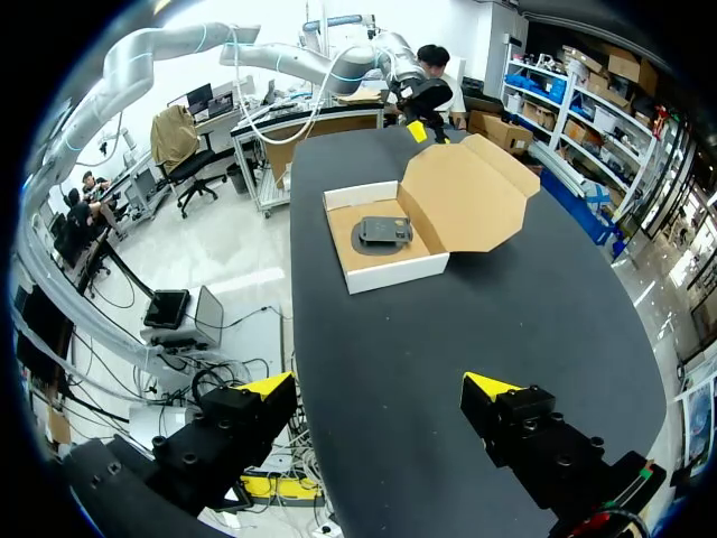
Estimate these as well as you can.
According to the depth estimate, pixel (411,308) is 12.0 in from the camera.
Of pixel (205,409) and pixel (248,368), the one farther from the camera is pixel (248,368).
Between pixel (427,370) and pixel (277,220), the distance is 64.3 in.
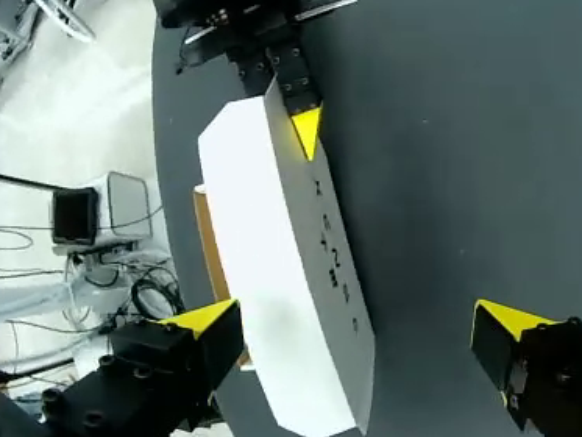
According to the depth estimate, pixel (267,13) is 6.9 in from the camera.
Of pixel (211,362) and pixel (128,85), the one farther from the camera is pixel (128,85).
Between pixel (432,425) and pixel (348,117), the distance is 14.5 in.
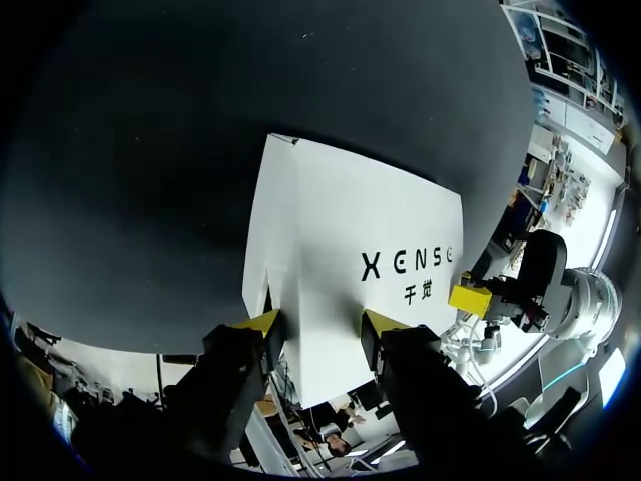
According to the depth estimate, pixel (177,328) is 6.6 in from the camera.
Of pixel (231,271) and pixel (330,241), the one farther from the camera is pixel (231,271).
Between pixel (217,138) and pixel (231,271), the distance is 4.1 in.
